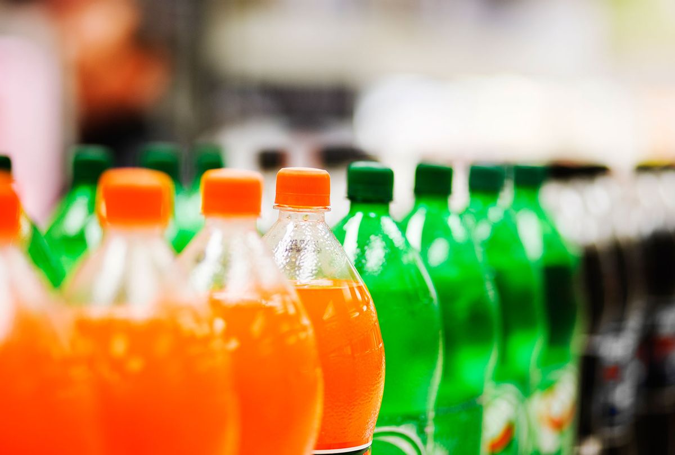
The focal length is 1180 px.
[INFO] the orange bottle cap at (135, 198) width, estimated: 3.2 centimeters
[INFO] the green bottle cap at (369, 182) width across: 2.9 centimeters
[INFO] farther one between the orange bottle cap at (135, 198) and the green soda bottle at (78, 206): The green soda bottle
